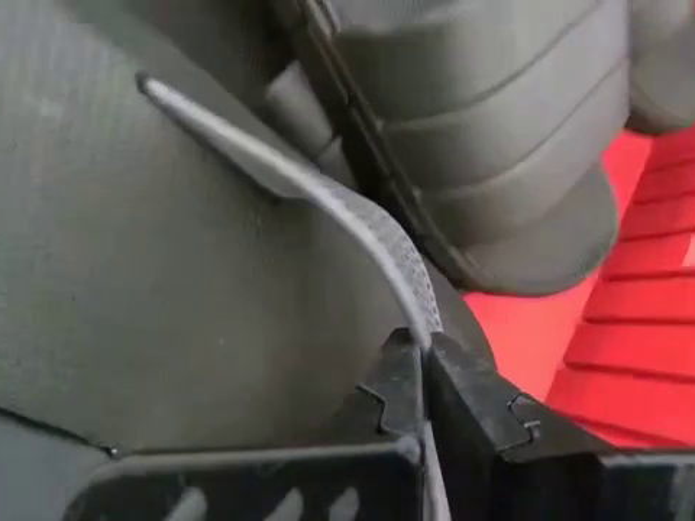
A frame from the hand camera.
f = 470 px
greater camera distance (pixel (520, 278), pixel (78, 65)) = Pixel (520, 278)
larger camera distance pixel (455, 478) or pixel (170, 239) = Pixel (170, 239)
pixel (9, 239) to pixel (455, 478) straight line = 3.8 inches
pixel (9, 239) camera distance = 3.8 inches
